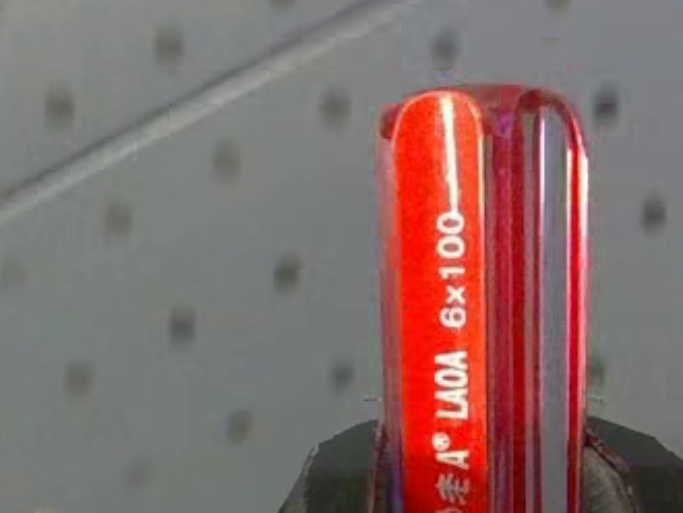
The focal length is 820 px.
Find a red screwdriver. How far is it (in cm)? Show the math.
Position in the image: (485, 431)
Edge pixels: (390, 476), (578, 473)
Apparent span = √((578 − 390)² + (476 − 473)²) = 188 px
Physical span ≈ 1.9 cm
Distance from the camera = focal length × physical span ÷ apparent span = 820 × 1.9 ÷ 188 = 8.3 cm
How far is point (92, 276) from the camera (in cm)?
17.7
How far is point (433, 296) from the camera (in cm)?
7.8
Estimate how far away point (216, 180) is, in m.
0.177
